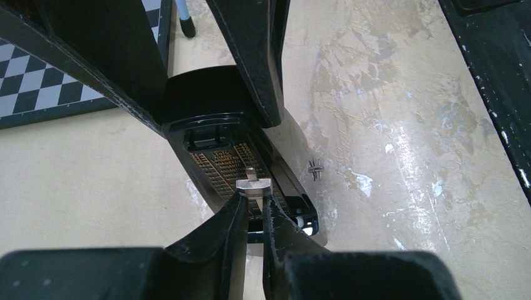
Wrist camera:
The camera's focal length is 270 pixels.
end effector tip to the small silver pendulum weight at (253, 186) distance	1.8 centimetres.
